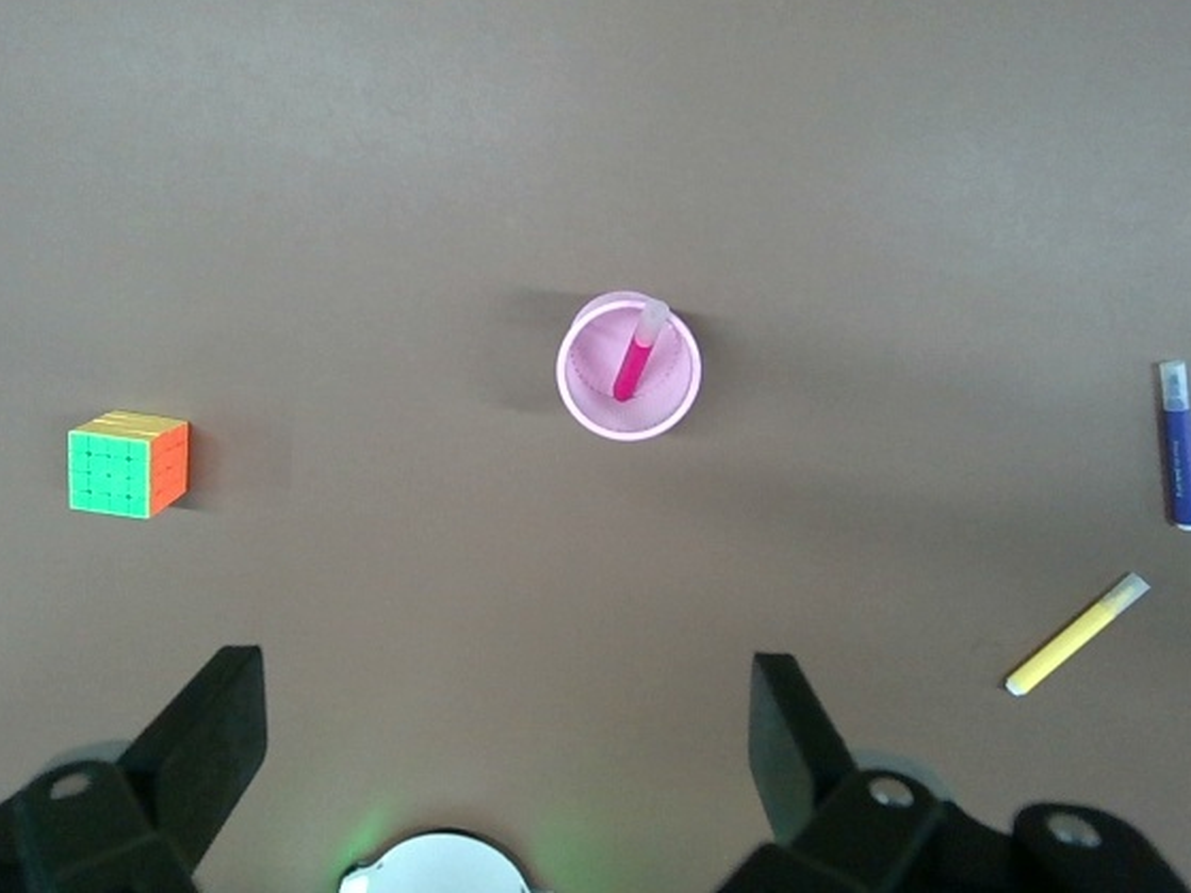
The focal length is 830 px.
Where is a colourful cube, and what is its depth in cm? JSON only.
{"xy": [124, 457], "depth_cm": 58.7}
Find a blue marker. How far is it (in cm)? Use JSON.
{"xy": [1181, 457], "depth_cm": 59.7}
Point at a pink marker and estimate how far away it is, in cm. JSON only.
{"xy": [650, 322], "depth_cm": 51.8}
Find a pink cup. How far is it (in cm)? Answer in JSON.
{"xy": [593, 380], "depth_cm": 59.8}
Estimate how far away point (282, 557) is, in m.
0.66
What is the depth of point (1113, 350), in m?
0.59
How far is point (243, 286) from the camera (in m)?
0.61
